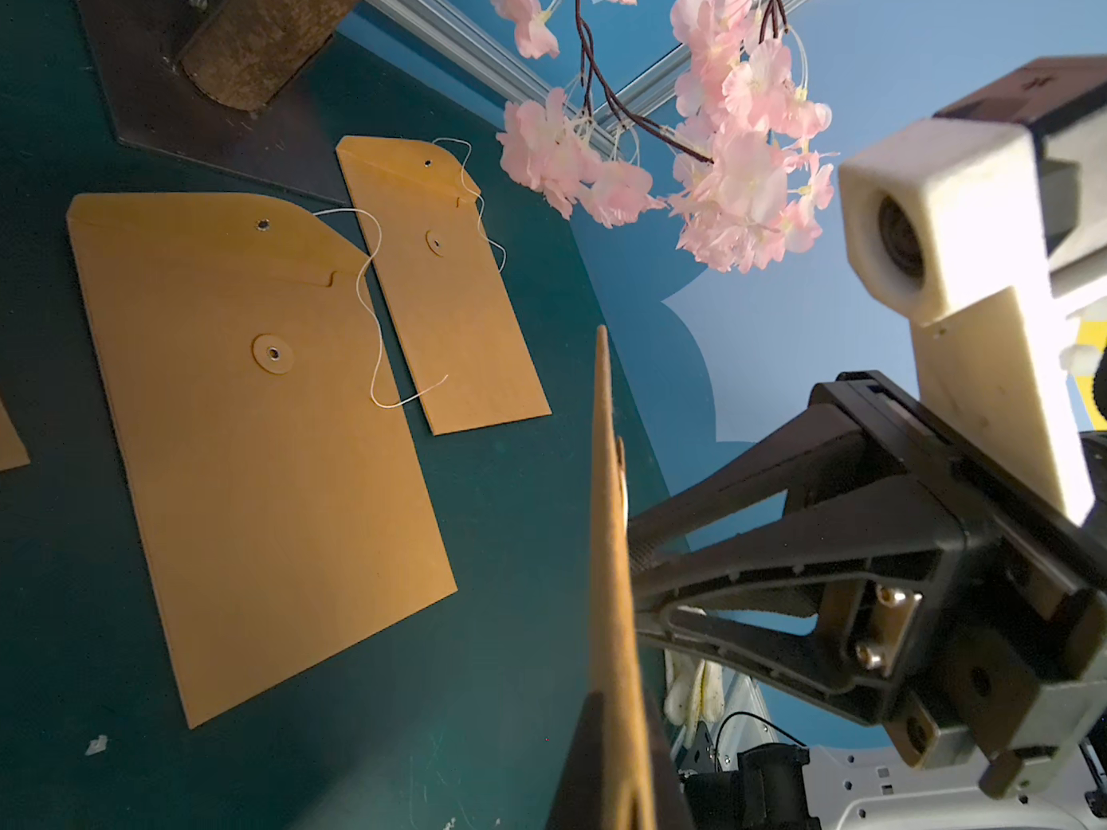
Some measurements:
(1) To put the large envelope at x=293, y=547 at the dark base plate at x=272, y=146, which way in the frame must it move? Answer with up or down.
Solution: up
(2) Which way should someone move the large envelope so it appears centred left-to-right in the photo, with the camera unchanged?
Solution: right
